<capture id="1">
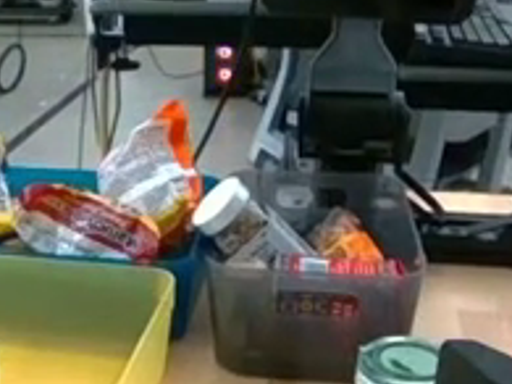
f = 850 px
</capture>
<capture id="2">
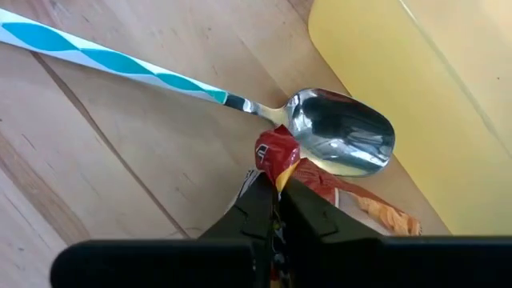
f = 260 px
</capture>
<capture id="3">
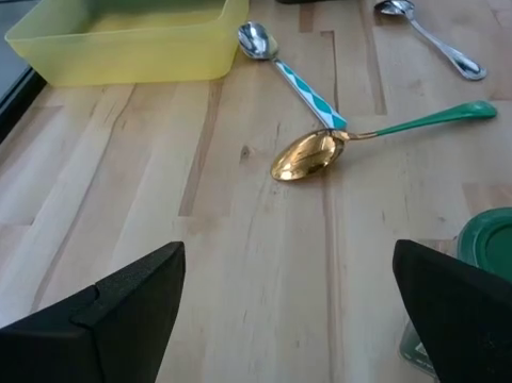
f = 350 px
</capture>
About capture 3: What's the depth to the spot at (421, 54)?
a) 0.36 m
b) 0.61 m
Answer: a)
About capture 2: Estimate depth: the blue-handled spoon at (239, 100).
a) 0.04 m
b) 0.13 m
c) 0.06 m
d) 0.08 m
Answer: b)
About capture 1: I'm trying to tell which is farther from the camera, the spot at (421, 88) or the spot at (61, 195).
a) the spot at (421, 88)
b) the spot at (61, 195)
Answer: a)
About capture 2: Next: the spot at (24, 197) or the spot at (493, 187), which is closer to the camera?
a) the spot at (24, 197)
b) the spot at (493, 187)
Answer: a)
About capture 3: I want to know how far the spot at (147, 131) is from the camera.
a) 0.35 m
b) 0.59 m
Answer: a)
